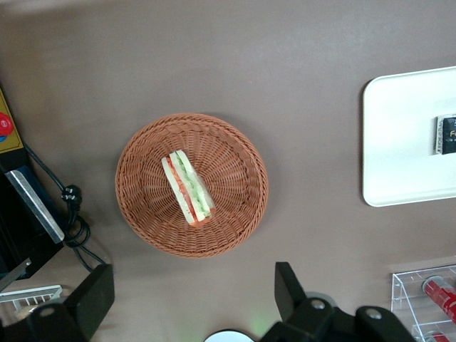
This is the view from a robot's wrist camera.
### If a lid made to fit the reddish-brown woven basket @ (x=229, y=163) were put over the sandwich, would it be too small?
no

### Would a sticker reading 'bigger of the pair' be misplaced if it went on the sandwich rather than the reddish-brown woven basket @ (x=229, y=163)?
yes

